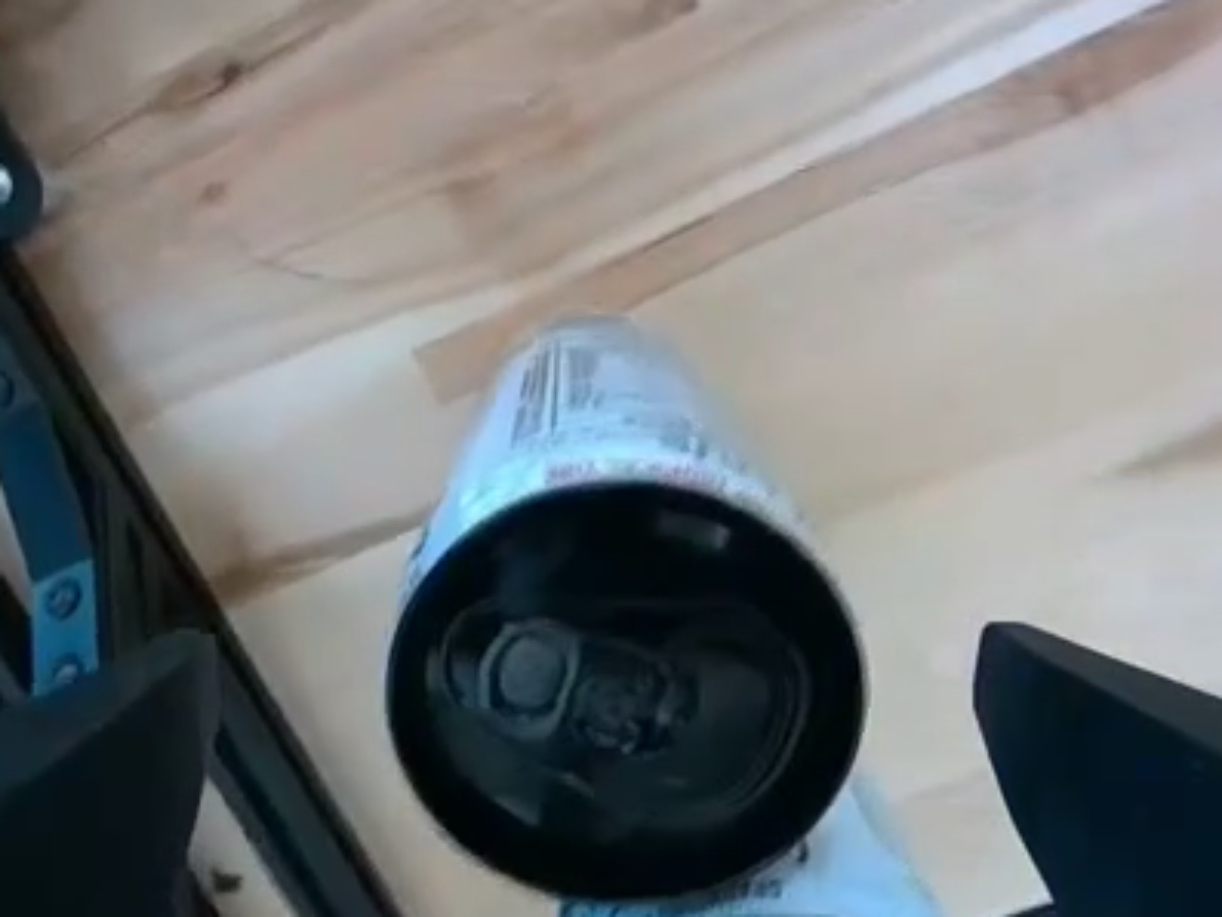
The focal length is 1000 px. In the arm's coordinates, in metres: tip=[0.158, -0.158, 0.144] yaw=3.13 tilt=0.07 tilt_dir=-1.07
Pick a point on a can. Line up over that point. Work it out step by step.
Can: pixel (626, 684)
Spot straight below the gripper: (591, 653)
Offset right in the picture: about 0.004 m
Offset up in the picture: about -0.004 m
Picture right, in the arm's axes = (cos(yaw), sin(yaw)) = (cos(3.13), sin(3.13)) = (-1.000, 0.012)
Picture up, in the arm's axes = (-sin(yaw), cos(yaw)) = (-0.012, -1.000)
Move = offset right * picture right + offset up * picture up = 0.004 * (-1.000, 0.012) + (-0.004) * (-0.012, -1.000) = (-0.004, 0.004) m
Goal = tip + move = (0.158, -0.158) + (-0.004, 0.004) = (0.154, -0.154) m
Distance to move = sqrt((-0.004)^2 + 0.004^2) = 0.006 m
Lined up to begin with (within 0.02 m)? 0.006 < 0.02, so yes
